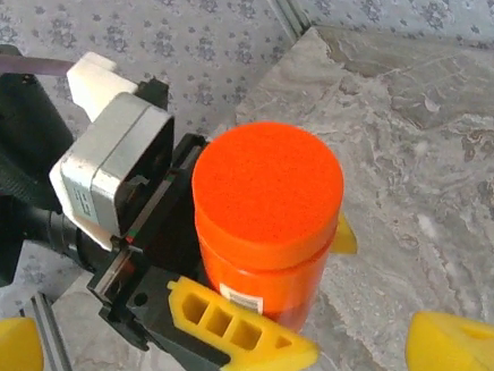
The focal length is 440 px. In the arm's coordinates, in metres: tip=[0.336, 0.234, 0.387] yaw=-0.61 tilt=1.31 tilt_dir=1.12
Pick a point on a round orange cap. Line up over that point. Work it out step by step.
Round orange cap: at (266, 179)
Going straight down, the gripper lands: below the image
Gap right in the image ~ 0.006 m
Gap up in the image ~ 0.059 m
Image right, in the arm's axes = (cos(yaw), sin(yaw)) = (cos(-0.61), sin(-0.61)) = (0.820, -0.573)
Image up, in the arm's axes = (-sin(yaw), cos(yaw)) = (0.573, 0.820)
Move = gap right * image right + gap up * image up = 0.006 * (0.820, -0.573) + 0.059 * (0.573, 0.820) = (0.039, 0.045) m
Target = tip + move = (0.336, 0.234) + (0.039, 0.045) = (0.375, 0.279) m
Distance to move = sqrt(0.039**2 + 0.045**2) = 0.060 m
Lined up before the move (within 0.02 m)? 0.060 >= 0.02, so no
